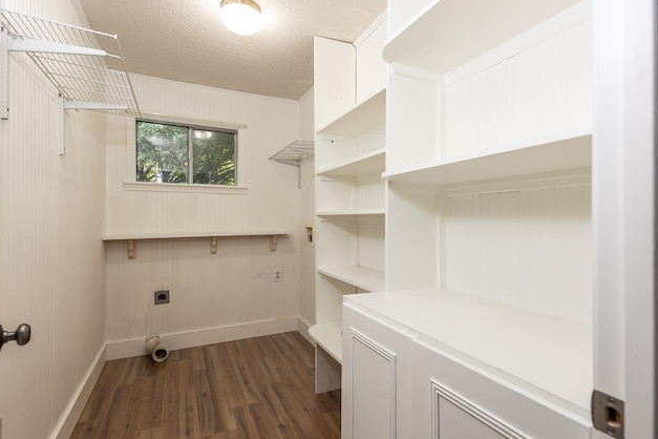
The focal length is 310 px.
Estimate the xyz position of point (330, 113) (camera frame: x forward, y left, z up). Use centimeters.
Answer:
(224, -1, 75)

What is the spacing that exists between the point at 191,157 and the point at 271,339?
6.32 ft

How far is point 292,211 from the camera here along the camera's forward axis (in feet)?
10.9

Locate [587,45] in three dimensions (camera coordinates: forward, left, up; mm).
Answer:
(912, -747, 503)

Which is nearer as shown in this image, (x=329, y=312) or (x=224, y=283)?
(x=329, y=312)

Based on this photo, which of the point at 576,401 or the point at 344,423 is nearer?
the point at 576,401

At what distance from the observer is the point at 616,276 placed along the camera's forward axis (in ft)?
1.39

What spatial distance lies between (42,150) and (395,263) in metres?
1.65

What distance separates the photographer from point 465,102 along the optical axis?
1314 millimetres

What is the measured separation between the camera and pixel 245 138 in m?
3.14

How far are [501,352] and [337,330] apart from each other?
147 cm

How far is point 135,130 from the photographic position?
276 centimetres

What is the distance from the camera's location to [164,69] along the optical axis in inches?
103

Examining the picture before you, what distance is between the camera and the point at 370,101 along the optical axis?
5.30 feet

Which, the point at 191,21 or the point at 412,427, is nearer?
the point at 412,427

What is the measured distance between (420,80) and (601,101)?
101 centimetres

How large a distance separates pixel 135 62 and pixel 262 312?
8.07 feet

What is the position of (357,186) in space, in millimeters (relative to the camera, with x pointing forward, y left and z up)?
(2301, -206, 243)

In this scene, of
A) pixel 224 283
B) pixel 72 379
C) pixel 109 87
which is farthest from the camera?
pixel 224 283

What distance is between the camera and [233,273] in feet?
10.1

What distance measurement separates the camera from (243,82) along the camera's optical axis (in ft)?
9.41

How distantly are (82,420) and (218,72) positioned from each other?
103 inches

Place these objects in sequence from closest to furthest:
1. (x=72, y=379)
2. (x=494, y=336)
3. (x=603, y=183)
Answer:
(x=603, y=183)
(x=494, y=336)
(x=72, y=379)
